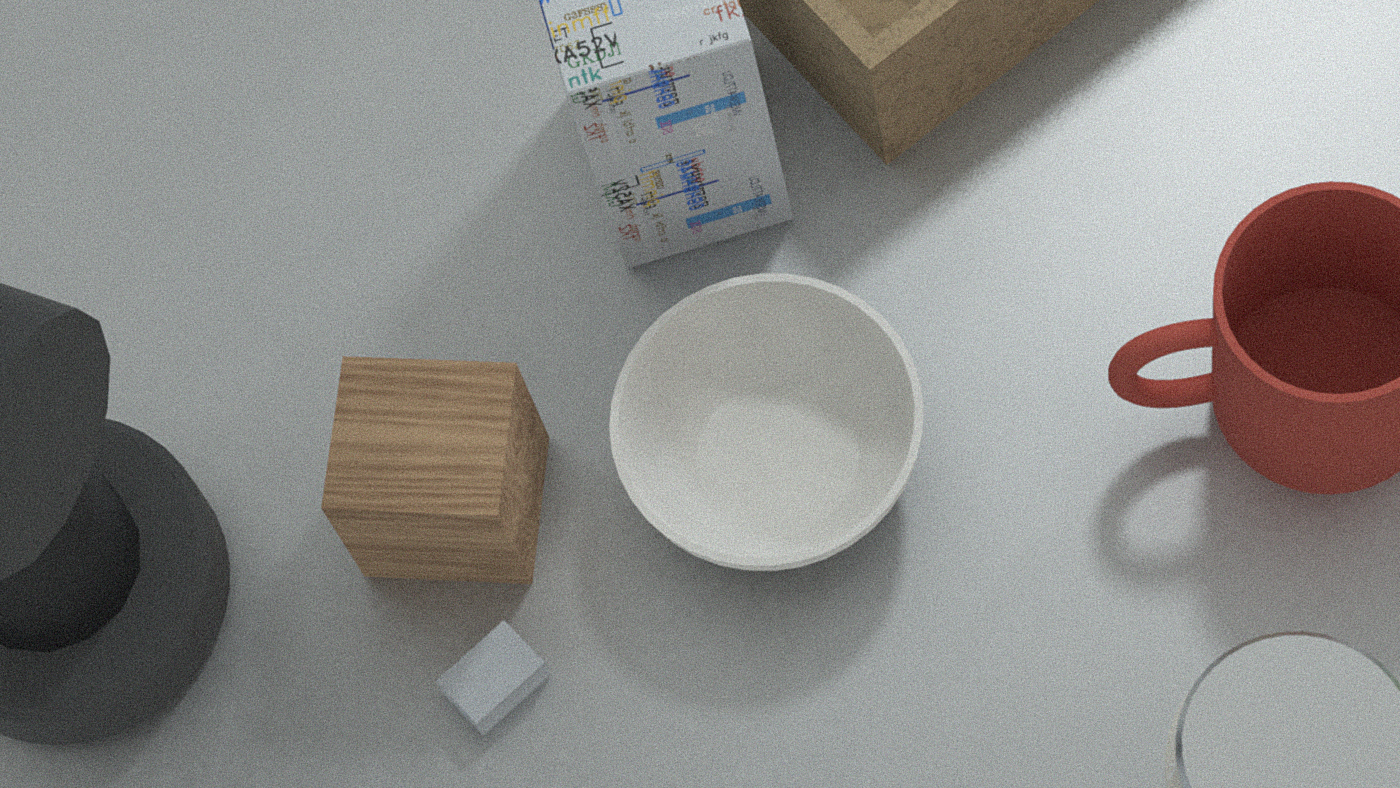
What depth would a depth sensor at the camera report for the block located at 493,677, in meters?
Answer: ~1.22 m.
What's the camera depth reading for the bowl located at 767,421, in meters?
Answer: ~1.26 m.
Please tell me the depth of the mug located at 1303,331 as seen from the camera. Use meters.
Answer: ~1.24 m.
